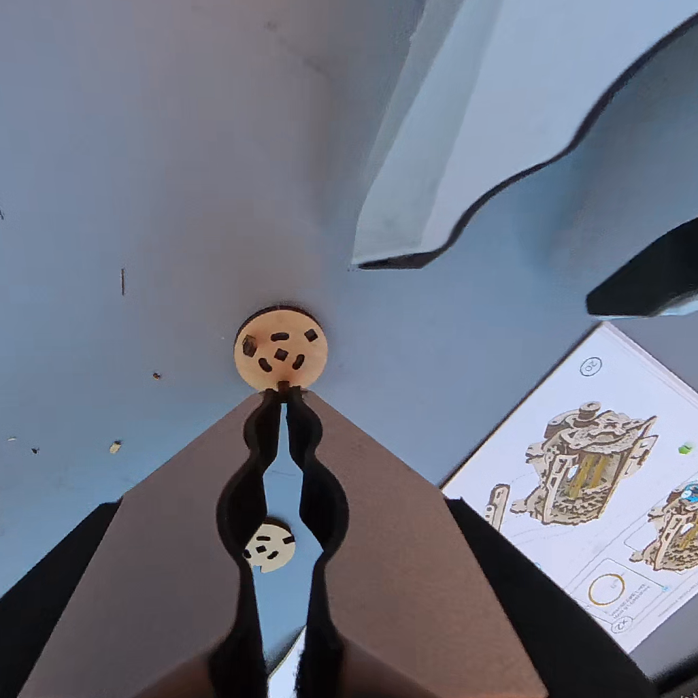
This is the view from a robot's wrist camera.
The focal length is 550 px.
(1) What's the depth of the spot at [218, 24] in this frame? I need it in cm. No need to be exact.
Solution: The spot at [218, 24] sits about 12 cm away.
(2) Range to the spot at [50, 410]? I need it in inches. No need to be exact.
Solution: That's 6 in.
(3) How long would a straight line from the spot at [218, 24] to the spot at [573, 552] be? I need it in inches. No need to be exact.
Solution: 8 in or so.
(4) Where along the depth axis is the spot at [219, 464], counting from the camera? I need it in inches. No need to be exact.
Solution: About 4 in.
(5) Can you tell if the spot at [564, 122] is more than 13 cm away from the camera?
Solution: no
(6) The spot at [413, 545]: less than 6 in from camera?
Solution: yes
